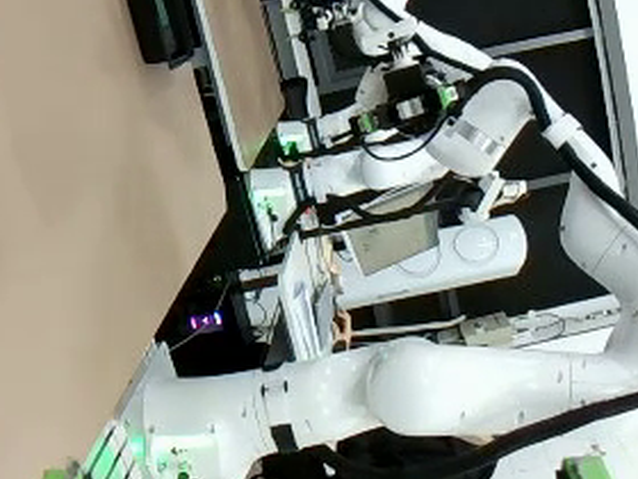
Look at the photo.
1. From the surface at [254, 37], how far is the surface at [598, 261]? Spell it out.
Seventy inches.
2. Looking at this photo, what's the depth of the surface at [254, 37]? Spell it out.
One hundred two inches.
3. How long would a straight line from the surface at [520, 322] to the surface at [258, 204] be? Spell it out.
One hundred forty inches.
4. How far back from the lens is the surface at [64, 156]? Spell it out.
Twenty-three inches.
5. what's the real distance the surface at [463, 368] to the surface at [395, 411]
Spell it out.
Four inches.
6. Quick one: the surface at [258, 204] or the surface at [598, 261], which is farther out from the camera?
The surface at [258, 204].
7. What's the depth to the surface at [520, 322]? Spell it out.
Two hundred five inches.
